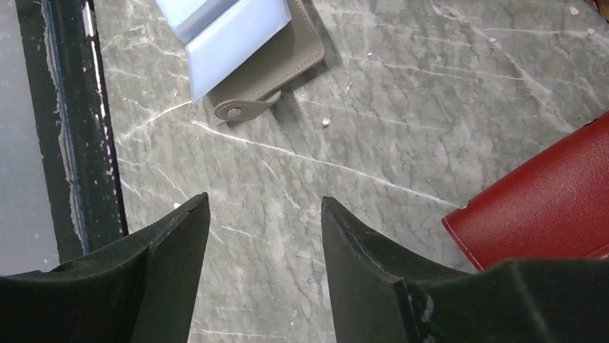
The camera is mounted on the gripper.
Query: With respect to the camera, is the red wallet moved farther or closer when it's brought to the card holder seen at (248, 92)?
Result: farther
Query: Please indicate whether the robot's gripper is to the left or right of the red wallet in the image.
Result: left
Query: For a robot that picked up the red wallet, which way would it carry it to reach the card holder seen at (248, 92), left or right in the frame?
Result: left
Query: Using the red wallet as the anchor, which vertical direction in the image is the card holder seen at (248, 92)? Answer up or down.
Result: up
